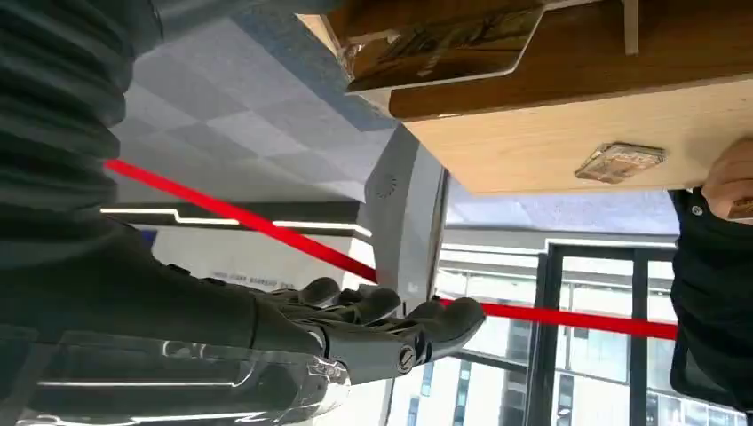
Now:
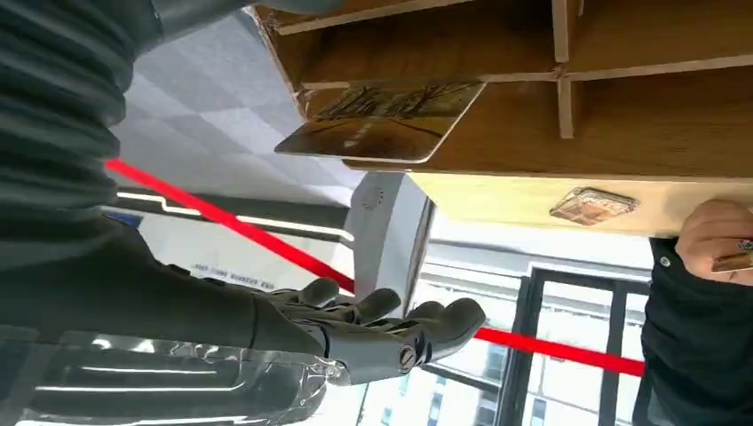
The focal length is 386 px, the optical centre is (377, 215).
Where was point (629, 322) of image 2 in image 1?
[652, 290]
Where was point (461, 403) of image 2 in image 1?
[487, 388]
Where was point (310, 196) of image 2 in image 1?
[320, 194]
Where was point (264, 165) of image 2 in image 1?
[272, 167]
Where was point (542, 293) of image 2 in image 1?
[561, 269]
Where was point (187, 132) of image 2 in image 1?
[194, 141]
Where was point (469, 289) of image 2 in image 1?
[487, 272]
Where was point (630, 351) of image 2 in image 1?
[656, 315]
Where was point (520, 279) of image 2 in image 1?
[538, 256]
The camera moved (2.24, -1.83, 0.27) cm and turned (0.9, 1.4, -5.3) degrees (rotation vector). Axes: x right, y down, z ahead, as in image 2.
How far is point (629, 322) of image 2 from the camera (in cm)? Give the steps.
In image 1: (652, 290)
Lens distortion: small
With the camera's turn undone = (652, 290) rotated by (-0.9, -1.4, 5.3) degrees = (631, 319)
Parallax in y = 319 - 322 = -3 px, too small to triangulate
Depth ≈ 324.8 cm
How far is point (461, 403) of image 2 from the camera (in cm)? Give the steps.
In image 1: (487, 388)
Lens distortion: small
With the camera's turn undone = (487, 388) rotated by (-0.9, -1.4, 5.3) degrees = (461, 403)
Parallax in x = 461 - 461 = 0 px, too small to triangulate
Depth ≈ 369.5 cm
